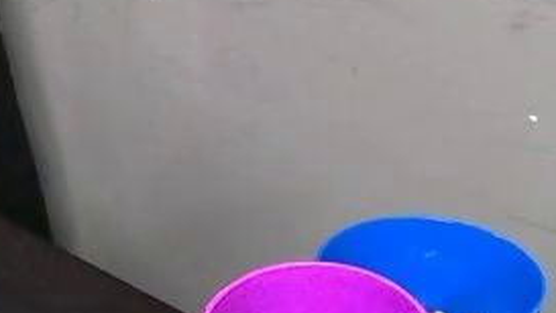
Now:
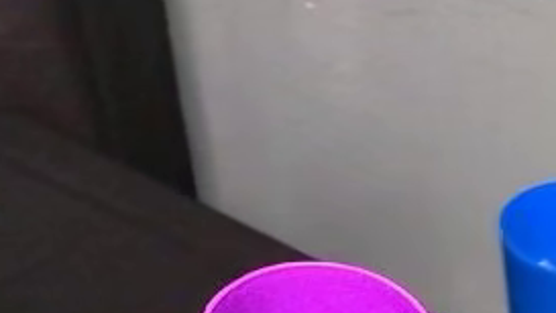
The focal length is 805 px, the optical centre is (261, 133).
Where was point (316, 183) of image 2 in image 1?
[172, 188]
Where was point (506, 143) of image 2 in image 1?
[361, 143]
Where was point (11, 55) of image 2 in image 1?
out of view
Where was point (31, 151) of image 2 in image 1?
out of view
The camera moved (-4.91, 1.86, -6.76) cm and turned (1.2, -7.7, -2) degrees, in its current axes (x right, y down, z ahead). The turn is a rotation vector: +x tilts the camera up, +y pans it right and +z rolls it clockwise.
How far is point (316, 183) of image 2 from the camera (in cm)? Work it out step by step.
Match in image 1: (172, 188)
Lens distortion: small
Corrected for the turn = (172, 188) rotated by (-1.2, 7.7, 2) degrees = (278, 203)
Disparity in x = 278 − 316 = -38 px
Pixels from centre = 278 − 261 = 17 px
Depth = (focal length × move right − pixels from centre × move ahead) / disparity = (805 × (-4.91) − 17 × (-6.76)) / (-38) = (-3952.55 − (-114.92)) / (-38) = -3837.63 / (-38) = 101.0 cm
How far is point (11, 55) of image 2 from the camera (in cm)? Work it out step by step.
Match in image 1: out of view, so can't triangulate
Estimated depth ≈ 87.3 cm
